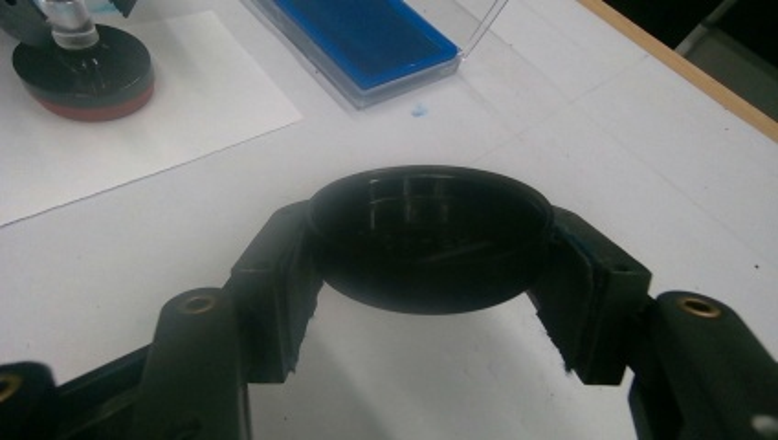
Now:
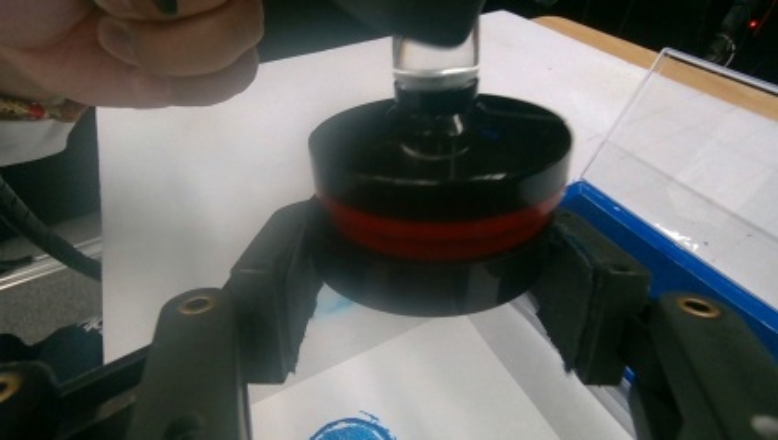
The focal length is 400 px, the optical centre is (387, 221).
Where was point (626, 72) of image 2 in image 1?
out of view
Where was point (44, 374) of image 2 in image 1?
on the gripper
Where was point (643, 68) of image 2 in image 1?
out of view
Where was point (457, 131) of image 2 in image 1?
moved
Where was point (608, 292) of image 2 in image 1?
on the gripper
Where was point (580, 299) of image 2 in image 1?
on the gripper
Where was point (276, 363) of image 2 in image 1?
on the gripper
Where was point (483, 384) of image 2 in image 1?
[229, 64]
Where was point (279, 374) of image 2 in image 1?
on the gripper
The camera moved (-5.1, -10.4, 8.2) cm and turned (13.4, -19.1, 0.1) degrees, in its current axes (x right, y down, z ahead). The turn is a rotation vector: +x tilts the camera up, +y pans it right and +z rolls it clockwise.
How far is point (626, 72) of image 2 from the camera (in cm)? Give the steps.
Same point in image 1: out of view, so can't triangulate
Estimated depth ~ 39.7 cm
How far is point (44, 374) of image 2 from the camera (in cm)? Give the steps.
Same point in image 1: it moves with the camera, so can't triangulate
Estimated depth ~ 5.8 cm
